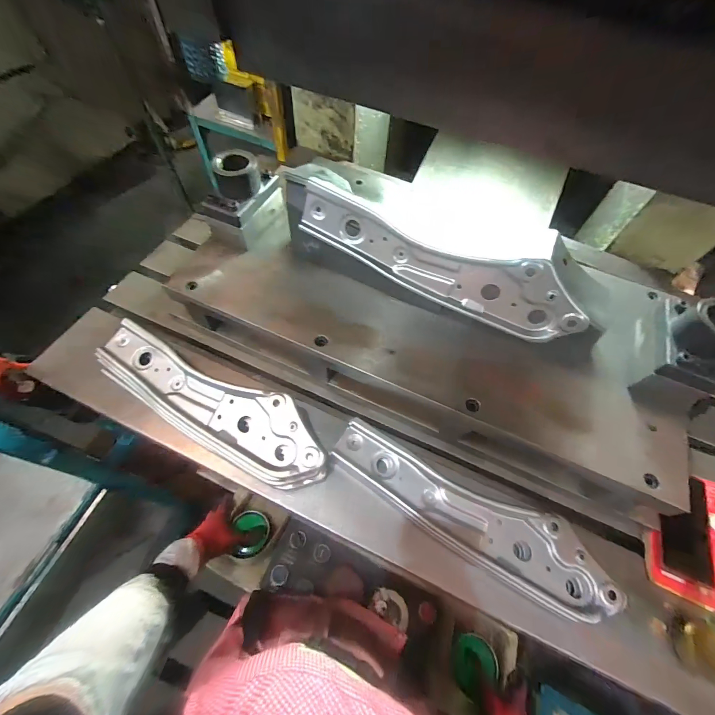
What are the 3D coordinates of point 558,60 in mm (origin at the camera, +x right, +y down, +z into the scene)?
(187, -275, 312)

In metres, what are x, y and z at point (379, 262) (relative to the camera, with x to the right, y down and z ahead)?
(0.034, -0.147, 0.524)

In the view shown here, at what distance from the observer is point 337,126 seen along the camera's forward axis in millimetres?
846

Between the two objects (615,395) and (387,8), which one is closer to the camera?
(387,8)

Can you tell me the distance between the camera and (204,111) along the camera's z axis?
1244 mm

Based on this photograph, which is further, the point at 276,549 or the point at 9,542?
the point at 9,542

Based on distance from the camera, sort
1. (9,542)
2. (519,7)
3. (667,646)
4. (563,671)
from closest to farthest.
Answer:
1. (519,7)
2. (667,646)
3. (9,542)
4. (563,671)

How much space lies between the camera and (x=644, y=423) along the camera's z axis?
487 mm

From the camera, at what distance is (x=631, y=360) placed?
0.53 metres

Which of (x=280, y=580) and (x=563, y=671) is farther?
(x=563, y=671)

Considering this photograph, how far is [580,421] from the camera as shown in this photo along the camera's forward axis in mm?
489

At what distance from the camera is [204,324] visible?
0.63m

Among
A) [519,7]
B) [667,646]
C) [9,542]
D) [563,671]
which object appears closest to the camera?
[519,7]

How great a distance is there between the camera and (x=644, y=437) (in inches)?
18.87

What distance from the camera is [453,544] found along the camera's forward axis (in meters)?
0.50

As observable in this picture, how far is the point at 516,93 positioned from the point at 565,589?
0.61 m

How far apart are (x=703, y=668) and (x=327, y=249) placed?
799 millimetres

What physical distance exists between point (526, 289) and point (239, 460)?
49.1 centimetres

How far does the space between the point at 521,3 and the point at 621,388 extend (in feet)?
1.61

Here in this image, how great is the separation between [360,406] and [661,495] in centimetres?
44.0

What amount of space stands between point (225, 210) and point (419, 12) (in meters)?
0.37

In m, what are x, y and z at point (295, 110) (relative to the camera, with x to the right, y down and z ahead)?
(-0.157, -0.627, 0.853)

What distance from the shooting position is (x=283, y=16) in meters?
0.31
